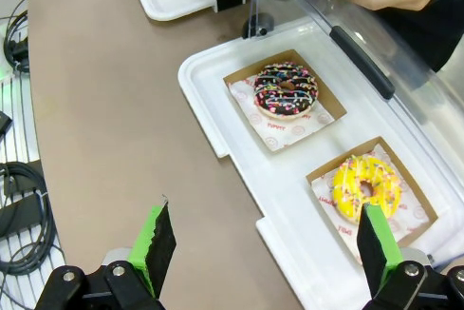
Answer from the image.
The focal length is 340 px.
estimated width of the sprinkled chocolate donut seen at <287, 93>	0.09 meters
